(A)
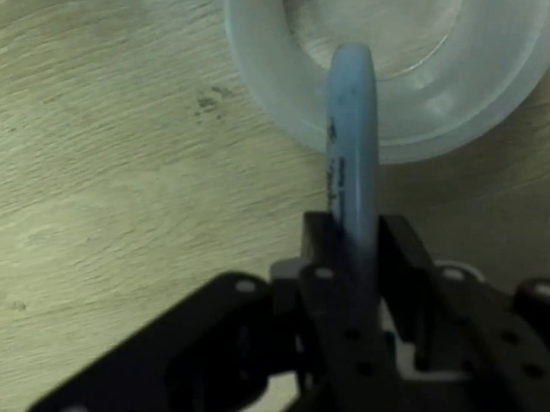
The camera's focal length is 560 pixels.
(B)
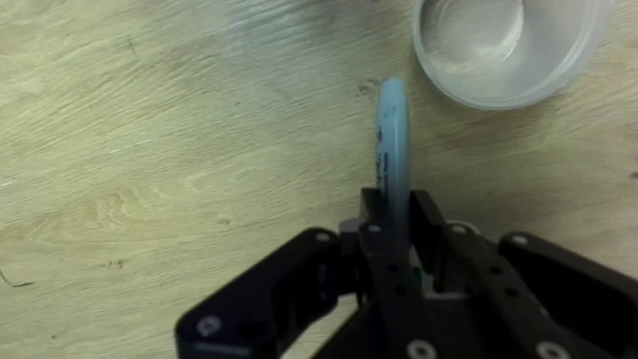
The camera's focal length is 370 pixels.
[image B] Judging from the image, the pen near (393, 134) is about seven centimetres long.
